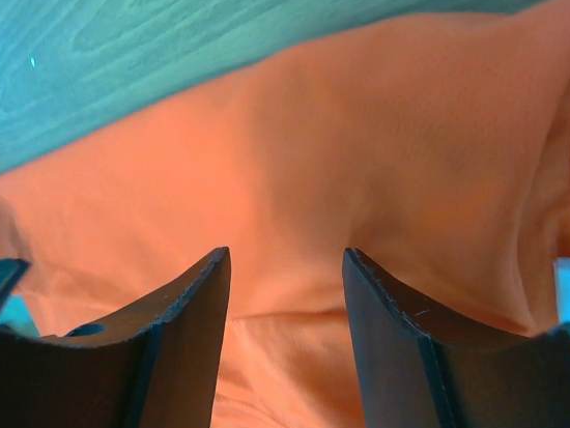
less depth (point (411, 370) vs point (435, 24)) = point (411, 370)
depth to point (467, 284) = 0.148 m
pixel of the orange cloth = (365, 149)
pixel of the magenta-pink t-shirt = no magenta-pink t-shirt in this image
